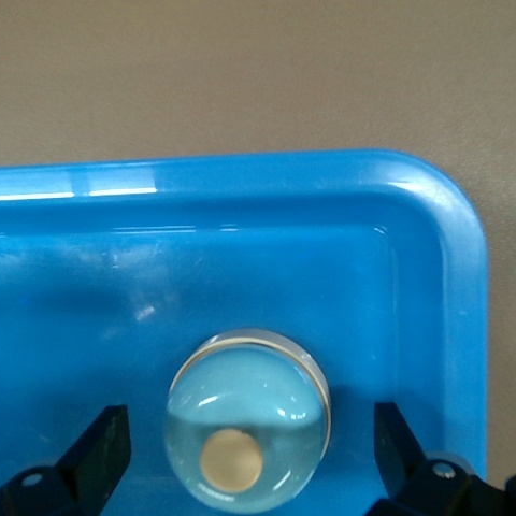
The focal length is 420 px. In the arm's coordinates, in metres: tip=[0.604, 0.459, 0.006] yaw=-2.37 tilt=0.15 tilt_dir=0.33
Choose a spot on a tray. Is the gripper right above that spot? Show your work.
Tray: at (255, 177)
Spot straight below the gripper: (251, 411)
Gap right in the picture ~ 0.007 m
Gap up in the picture ~ 0.088 m
Picture right, in the arm's axes = (cos(yaw), sin(yaw)) = (cos(-2.37), sin(-2.37)) = (-0.717, -0.697)
Picture up, in the arm's axes = (-sin(yaw), cos(yaw)) = (0.697, -0.717)
Move = gap right * picture right + gap up * picture up = 0.007 * (-0.717, -0.697) + 0.088 * (0.697, -0.717) = (0.056, -0.068) m
Target = tip + move = (0.604, 0.459) + (0.056, -0.068) = (0.660, 0.391) m
Distance to move = sqrt(0.056**2 + (-0.068)**2) = 0.088 m
Lined up (within 0.02 m)? 0.088 >= 0.02, so no
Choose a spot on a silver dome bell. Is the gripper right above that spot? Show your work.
Silver dome bell: at (247, 419)
Spot straight below the gripper: (251, 411)
Gap right in the picture ~ 0.004 m
Gap up in the picture ~ 0.010 m
Picture right, in the arm's axes = (cos(yaw), sin(yaw)) = (cos(-2.37), sin(-2.37)) = (-0.717, -0.697)
Picture up, in the arm's axes = (-sin(yaw), cos(yaw)) = (0.697, -0.717)
Move = gap right * picture right + gap up * picture up = 0.004 * (-0.717, -0.697) + 0.010 * (0.697, -0.717) = (0.004, -0.010) m
Target = tip + move = (0.604, 0.459) + (0.004, -0.010) = (0.608, 0.449) m
Distance to move = sqrt(0.004**2 + (-0.010)**2) = 0.011 m
Lined up (within 0.02 m)? 0.011 < 0.02, so yes
